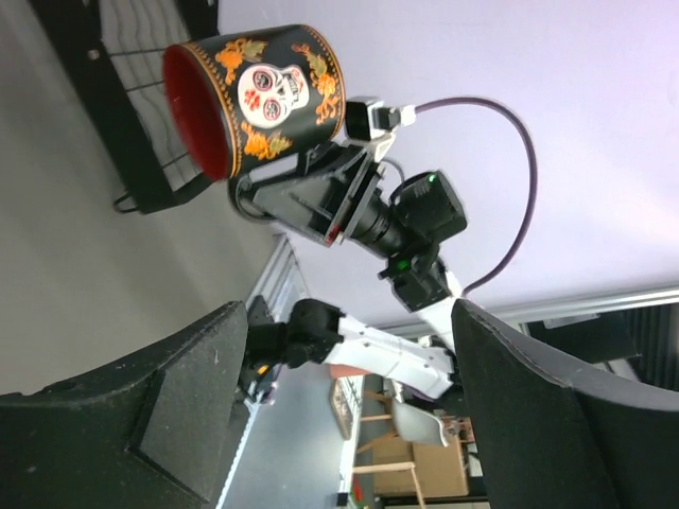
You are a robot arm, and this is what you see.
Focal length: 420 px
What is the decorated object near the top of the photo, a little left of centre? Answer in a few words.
a black mug with a skull design
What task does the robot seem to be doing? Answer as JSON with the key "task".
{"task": "moving a mug to or from a black rack"}
how far away is the rack at (122,95) from the camera in this shot
(in mm) Return JSON.
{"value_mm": 385}
What is the depth value of the floral mug at (255,101) (mm)? Return JSON.
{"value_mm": 286}
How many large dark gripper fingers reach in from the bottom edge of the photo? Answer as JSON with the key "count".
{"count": 2}
